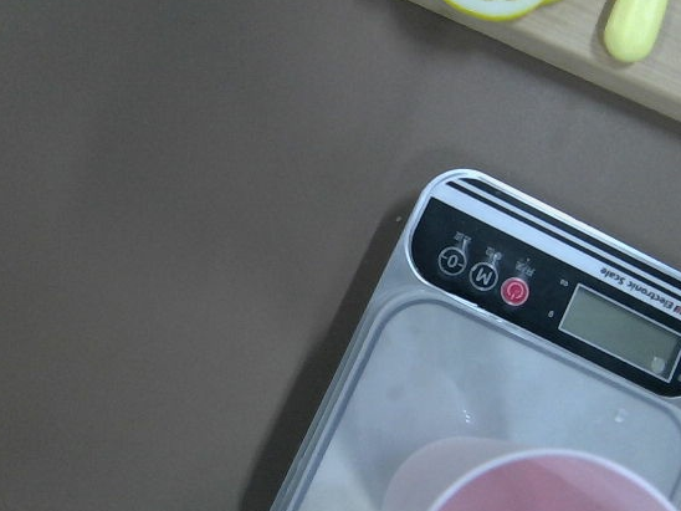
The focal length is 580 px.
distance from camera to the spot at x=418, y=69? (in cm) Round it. 26 cm
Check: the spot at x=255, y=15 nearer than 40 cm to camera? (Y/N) Y
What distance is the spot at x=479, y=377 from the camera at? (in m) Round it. 0.22 m
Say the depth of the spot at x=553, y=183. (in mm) 262 mm
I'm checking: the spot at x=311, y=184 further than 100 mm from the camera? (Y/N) Y
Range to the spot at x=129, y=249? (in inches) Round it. 10 in
